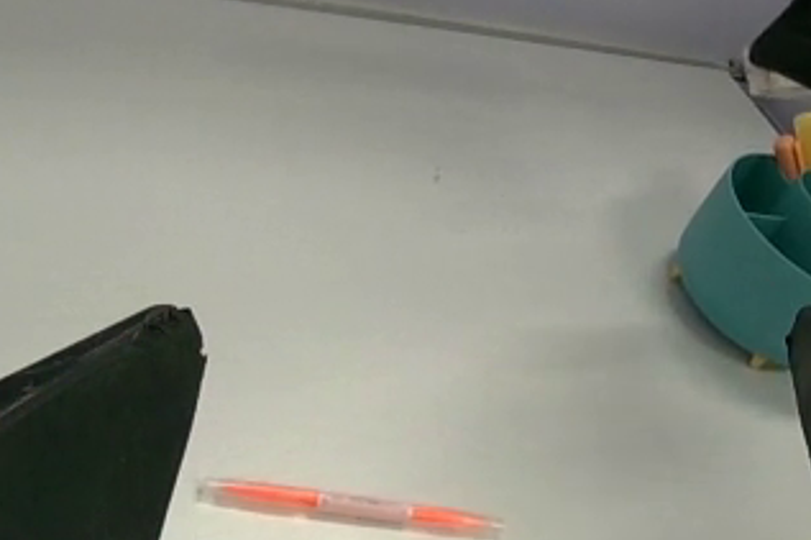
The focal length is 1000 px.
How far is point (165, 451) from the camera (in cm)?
13.7
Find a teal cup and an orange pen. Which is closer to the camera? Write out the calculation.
Teal cup: at (735, 264), depth ≈ 68.8 cm
Orange pen: at (351, 505), depth ≈ 48.8 cm
Comparison: 48.8 < 68.8
Closer to the camera: orange pen
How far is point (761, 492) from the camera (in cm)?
63.0
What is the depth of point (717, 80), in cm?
107.0
